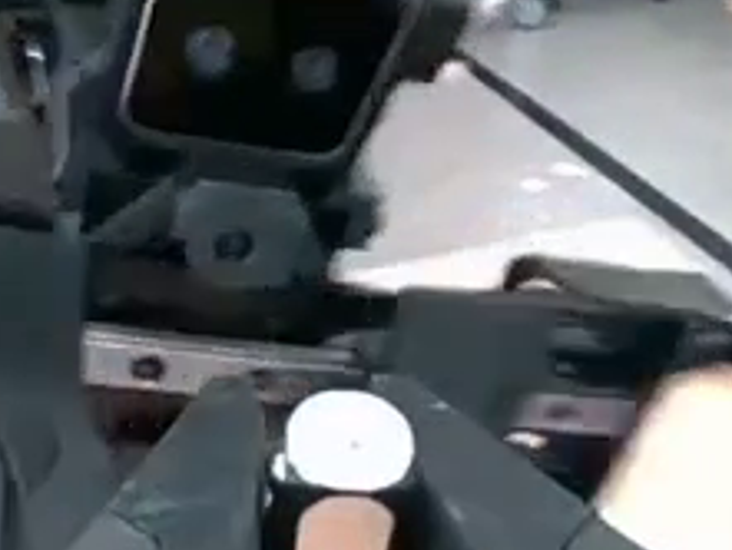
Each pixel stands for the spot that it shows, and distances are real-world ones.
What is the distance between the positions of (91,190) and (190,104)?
24mm

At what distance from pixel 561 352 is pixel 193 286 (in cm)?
6.4

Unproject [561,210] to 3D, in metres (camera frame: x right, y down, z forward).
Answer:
(0.446, -0.154, 2.602)

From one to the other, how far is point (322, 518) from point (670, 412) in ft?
1.995

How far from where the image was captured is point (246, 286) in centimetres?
18.6

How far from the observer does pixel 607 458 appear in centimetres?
20.8

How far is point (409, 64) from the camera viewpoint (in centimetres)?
18.3

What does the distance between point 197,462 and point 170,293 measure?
0.337ft

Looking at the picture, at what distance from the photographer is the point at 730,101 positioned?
3.084 metres

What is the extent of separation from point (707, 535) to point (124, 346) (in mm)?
467

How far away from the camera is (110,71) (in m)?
0.174

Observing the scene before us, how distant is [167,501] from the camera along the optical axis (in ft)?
0.245

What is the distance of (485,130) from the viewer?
118.37 inches

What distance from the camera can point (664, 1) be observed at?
150.51 inches

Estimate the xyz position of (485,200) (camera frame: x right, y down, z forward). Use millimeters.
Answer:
(276, -183, 2665)

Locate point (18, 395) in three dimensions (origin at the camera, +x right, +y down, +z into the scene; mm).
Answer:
(-50, 17, 149)

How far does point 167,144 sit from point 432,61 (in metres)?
0.047

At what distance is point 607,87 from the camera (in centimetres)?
319.4
